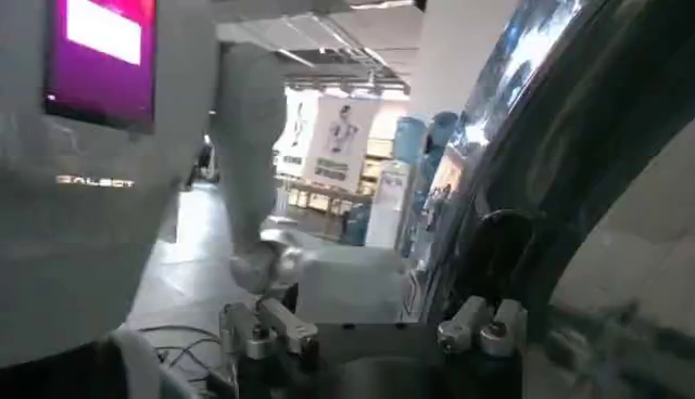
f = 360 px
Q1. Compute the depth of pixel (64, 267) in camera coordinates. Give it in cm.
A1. Roughly 28.0 cm from the viewpoint.

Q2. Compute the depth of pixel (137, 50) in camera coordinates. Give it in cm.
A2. Roughly 28.2 cm from the viewpoint.

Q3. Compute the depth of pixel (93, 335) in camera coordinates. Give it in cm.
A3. Roughly 33.1 cm from the viewpoint.

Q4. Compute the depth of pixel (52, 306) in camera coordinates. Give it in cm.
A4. Roughly 28.7 cm from the viewpoint.

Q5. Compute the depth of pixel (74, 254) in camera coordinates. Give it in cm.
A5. Roughly 28.1 cm from the viewpoint.

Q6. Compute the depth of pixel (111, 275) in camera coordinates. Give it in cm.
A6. Roughly 32.0 cm from the viewpoint.

